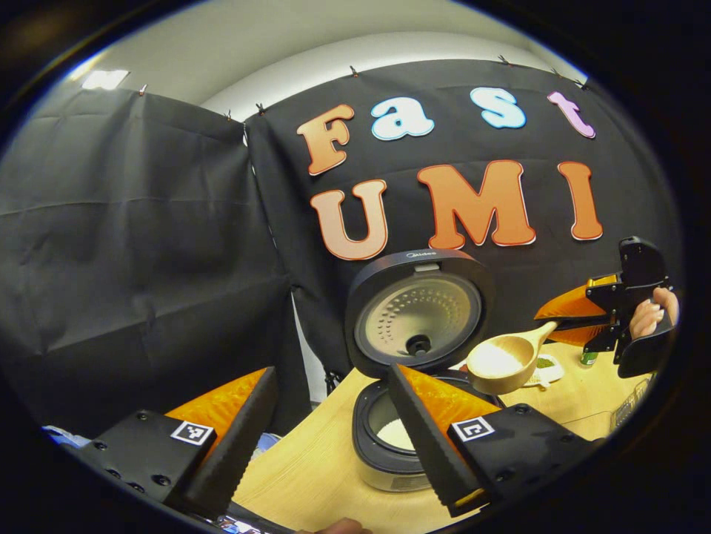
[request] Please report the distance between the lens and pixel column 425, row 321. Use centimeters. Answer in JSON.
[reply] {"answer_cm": 35.8}
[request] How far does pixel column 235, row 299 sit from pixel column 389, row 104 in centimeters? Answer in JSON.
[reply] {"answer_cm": 101.1}
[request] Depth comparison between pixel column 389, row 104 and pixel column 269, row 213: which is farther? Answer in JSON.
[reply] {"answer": "pixel column 269, row 213"}
